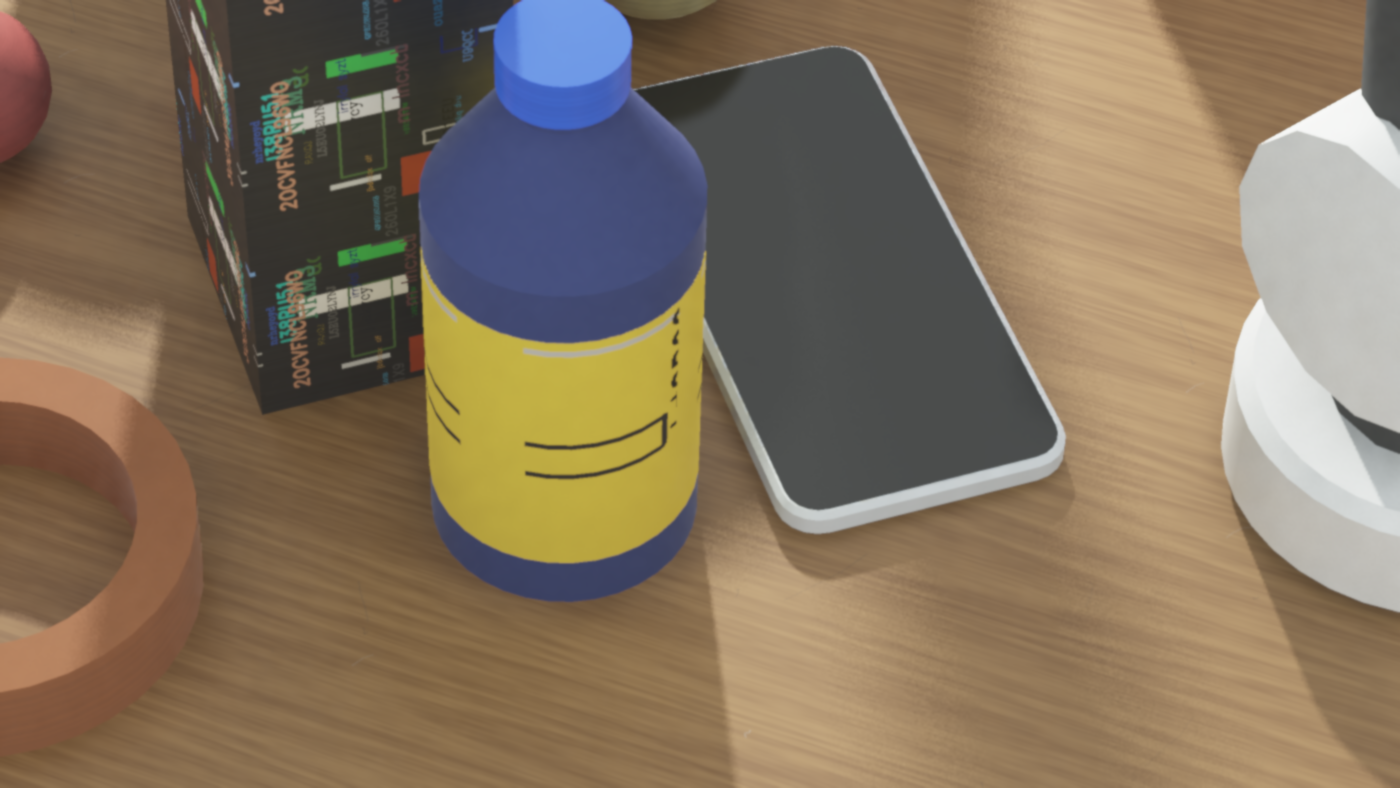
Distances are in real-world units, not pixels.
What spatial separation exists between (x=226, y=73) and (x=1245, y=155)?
296mm

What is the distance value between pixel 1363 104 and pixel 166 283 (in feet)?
1.038

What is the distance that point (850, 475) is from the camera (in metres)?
1.010

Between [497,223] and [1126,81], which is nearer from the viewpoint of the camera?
[497,223]

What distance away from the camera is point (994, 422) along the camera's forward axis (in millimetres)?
1022

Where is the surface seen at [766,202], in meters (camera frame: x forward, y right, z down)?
(1.071, 0.017, -0.050)

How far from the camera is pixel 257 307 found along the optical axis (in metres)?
0.999

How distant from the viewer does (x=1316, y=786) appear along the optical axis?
0.961 m

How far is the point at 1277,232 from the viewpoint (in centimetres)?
95.5

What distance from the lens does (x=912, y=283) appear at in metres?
1.053

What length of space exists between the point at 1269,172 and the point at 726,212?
0.174 meters

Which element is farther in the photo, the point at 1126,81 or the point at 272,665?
the point at 1126,81

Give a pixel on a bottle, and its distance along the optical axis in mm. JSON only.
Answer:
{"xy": [563, 316], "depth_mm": 916}

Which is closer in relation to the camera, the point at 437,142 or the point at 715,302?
the point at 437,142

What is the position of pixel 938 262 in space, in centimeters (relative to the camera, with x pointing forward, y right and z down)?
(105.8, 6.1, -3.4)

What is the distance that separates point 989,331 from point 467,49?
0.543ft

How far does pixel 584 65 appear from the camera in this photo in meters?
0.891

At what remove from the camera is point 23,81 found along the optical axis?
1.060 meters
